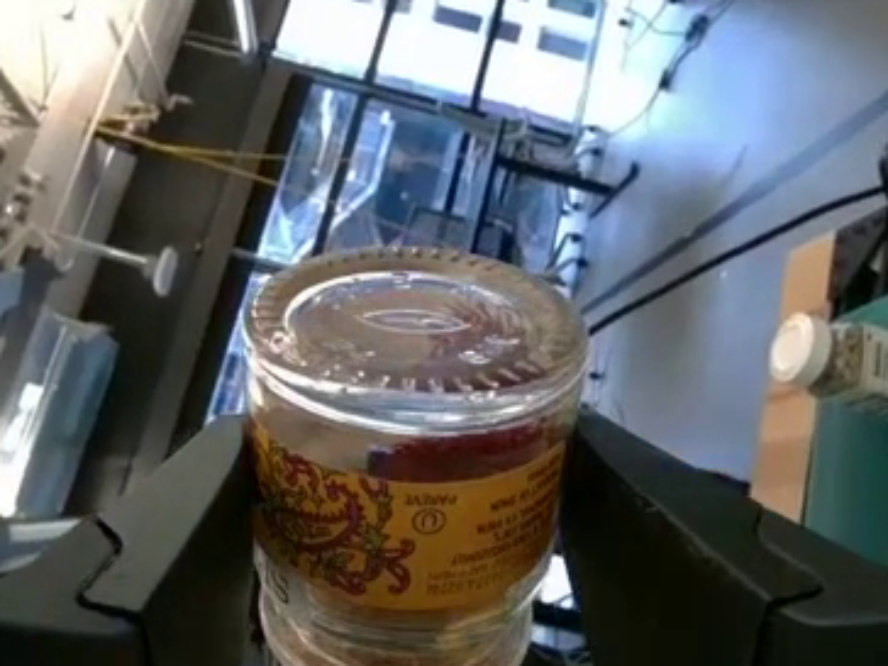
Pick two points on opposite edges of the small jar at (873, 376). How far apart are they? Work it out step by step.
True span ≈ 5.0 cm
Opposite edges: (864, 410), (886, 330)
Span in pixels = √((886 − 864)² + (410 − 330)²) = 83 px
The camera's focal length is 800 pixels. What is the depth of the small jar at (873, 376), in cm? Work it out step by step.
Depth = focal length × true span / span in pixels = 800 × 5.0 / 83 = 48.2 cm
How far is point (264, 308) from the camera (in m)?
0.101
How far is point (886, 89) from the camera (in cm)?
216.4
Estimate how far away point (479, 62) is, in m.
4.353
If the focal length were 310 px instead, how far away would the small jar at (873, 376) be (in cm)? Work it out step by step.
Depth = focal length × true span / span in pixels = 310 × 5.0 / 83 = 18.7 cm
